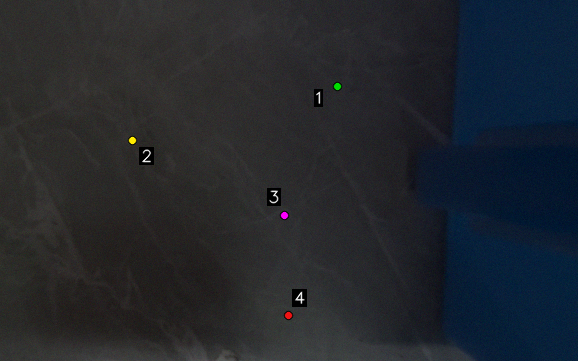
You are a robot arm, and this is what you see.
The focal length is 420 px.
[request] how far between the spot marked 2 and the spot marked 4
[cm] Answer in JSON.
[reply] {"value_cm": 7.1}
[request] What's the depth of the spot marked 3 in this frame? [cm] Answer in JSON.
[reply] {"value_cm": 13.6}
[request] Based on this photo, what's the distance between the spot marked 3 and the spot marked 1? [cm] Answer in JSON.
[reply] {"value_cm": 3.9}
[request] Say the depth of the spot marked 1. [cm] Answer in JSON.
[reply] {"value_cm": 13.8}
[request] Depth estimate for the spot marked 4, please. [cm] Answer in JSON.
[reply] {"value_cm": 13.9}
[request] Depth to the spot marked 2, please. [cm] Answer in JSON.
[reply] {"value_cm": 12.0}
